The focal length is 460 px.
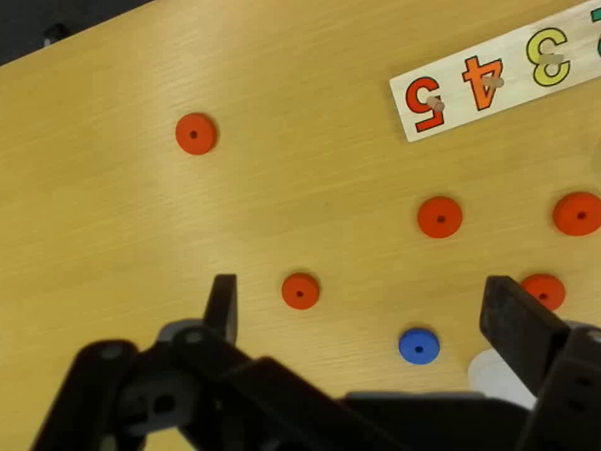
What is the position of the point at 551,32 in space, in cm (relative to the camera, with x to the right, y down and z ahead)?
(18.2, -14.0, 34.6)

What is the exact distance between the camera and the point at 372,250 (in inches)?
17.19

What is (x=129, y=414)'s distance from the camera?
10.5cm

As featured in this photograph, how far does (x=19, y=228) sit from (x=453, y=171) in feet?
1.459

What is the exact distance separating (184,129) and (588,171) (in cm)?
34.2

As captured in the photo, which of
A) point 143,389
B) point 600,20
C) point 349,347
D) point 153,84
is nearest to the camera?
point 143,389

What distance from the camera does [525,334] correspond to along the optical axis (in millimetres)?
136

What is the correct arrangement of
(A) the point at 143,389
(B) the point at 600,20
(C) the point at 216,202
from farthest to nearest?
(C) the point at 216,202 → (B) the point at 600,20 → (A) the point at 143,389

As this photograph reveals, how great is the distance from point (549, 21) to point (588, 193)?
0.142 m

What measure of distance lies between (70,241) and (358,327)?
317 millimetres

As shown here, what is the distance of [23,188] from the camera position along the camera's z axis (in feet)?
1.520

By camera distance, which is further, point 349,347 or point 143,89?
point 349,347

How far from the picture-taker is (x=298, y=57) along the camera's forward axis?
1.260ft

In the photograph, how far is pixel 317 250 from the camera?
44.4 cm

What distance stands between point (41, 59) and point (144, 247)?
0.200 meters

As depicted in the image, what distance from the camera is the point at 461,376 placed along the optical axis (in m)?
0.471

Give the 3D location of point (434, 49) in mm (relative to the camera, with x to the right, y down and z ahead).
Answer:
(106, -139, 371)

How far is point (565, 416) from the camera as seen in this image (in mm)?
83

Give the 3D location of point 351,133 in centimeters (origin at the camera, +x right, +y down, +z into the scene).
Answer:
(4.4, -7.9, 40.1)

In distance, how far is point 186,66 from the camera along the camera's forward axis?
15.67 inches

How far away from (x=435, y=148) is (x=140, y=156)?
270 mm

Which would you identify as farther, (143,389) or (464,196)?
(464,196)

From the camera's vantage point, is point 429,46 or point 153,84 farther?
point 153,84
